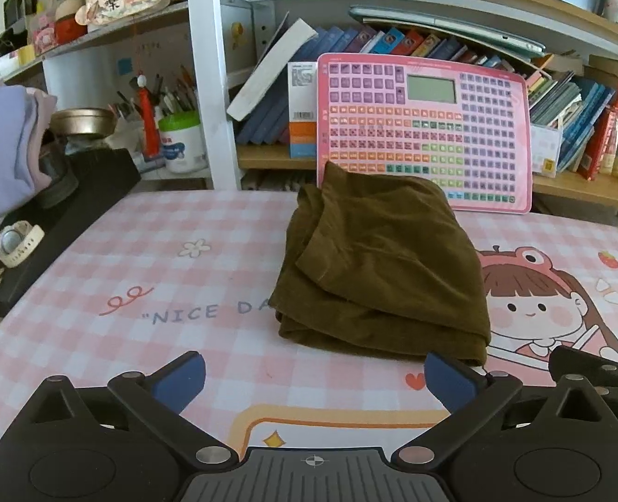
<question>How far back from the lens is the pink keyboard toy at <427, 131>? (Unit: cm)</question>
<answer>42.7 centimetres</answer>
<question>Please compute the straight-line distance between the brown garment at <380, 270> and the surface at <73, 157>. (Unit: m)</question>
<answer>0.591 metres</answer>
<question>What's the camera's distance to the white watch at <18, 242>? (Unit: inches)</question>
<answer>14.2 inches</answer>
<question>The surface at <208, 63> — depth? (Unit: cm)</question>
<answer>41.0 centimetres</answer>
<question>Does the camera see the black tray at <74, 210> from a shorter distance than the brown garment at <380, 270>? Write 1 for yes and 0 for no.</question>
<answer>0</answer>
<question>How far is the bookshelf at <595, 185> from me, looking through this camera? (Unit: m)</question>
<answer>0.454 metres</answer>
